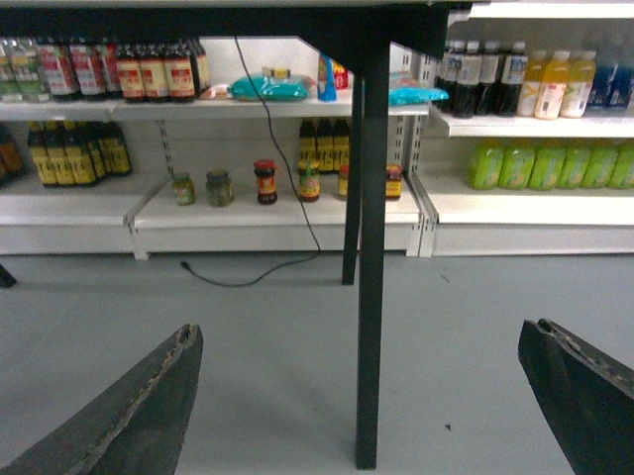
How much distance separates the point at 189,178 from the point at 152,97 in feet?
0.88

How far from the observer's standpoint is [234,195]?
1384 millimetres

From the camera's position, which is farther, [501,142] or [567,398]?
[501,142]

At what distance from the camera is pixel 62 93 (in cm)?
118.8

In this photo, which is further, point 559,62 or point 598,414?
point 559,62

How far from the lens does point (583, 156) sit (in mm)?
1356

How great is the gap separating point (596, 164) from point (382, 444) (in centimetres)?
123.2

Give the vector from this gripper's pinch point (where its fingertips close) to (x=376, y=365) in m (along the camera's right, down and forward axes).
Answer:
(0.080, 0.189, 0.586)

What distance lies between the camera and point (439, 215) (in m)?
1.25

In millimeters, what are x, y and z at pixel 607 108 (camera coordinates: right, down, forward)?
(969, -467, 1353)

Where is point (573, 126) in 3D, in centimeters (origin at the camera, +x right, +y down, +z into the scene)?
(73.3, -35.0, 116.6)

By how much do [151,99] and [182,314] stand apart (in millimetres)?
636

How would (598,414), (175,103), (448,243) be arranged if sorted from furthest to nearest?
(448,243), (175,103), (598,414)

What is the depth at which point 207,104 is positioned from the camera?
3.723 ft

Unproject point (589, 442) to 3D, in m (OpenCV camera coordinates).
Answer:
(0.053, 0.040, 0.078)

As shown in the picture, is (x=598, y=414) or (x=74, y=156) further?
(x=74, y=156)

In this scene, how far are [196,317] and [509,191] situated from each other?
112.6 centimetres

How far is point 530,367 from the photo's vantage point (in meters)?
0.10

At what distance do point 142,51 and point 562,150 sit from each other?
4.464 ft

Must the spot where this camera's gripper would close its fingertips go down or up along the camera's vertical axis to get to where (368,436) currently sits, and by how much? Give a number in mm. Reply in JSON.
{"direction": "down", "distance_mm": 330}

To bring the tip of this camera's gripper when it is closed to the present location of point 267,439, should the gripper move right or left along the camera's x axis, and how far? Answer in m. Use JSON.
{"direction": "left", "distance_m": 0.124}

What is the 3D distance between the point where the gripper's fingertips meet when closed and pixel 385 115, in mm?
491

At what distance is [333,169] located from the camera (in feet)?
5.03

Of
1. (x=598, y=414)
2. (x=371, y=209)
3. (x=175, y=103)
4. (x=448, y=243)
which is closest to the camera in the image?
(x=598, y=414)

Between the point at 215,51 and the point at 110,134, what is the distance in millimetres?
499

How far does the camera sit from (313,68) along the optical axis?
1.40 m

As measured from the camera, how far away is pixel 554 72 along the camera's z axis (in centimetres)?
116.7
